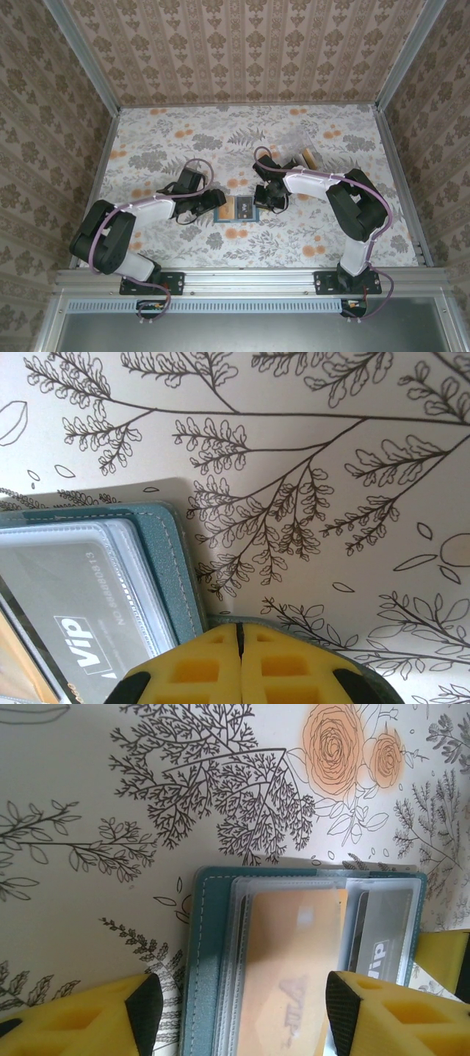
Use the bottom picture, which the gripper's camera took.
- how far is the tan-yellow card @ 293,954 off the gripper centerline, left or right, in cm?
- About 2.0 centimeters right, I think.
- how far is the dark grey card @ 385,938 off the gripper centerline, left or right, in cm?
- About 7.8 centimeters right, I think.
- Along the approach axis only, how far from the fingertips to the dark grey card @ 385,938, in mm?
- 55 millimeters.
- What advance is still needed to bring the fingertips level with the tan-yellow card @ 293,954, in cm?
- 1.9 centimeters from the fingertips.
